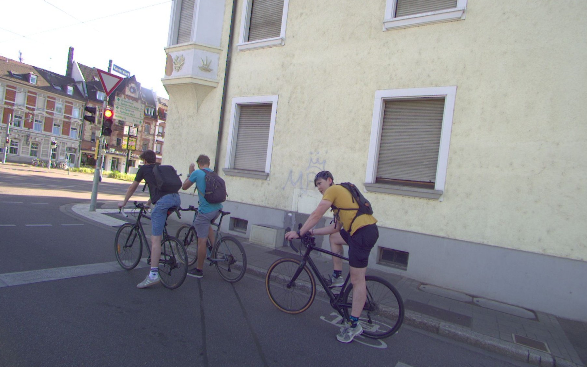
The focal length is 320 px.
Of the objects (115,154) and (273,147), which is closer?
(273,147)

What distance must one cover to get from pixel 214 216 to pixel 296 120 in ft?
12.2

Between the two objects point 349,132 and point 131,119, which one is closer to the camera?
point 349,132

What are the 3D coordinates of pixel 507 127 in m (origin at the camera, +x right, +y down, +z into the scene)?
(3.72, -0.93, 5.69)

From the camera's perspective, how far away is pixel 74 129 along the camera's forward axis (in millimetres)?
53767

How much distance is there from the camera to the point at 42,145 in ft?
162

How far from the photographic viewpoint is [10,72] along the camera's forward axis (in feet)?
153

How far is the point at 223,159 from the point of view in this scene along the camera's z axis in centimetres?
896

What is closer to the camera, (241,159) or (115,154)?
(241,159)

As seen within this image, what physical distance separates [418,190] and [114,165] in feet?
230

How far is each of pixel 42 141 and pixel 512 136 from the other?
61.2 meters

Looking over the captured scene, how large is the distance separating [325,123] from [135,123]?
7029mm

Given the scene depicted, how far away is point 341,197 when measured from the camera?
3.69 meters

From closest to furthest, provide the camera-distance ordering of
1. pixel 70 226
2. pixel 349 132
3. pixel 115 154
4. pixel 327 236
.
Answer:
pixel 327 236 → pixel 349 132 → pixel 70 226 → pixel 115 154

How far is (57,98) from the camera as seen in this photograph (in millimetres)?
50648

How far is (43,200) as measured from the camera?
36.2 feet

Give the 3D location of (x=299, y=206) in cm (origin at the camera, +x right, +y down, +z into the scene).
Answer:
(14, 54, 767)

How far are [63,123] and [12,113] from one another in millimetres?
6594

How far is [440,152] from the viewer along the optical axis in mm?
6220

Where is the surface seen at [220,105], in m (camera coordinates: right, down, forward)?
(-2.10, -2.14, 9.20)

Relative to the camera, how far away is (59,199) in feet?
39.8

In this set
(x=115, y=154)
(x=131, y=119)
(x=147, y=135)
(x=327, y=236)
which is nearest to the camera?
(x=327, y=236)

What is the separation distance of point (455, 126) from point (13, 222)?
372 inches
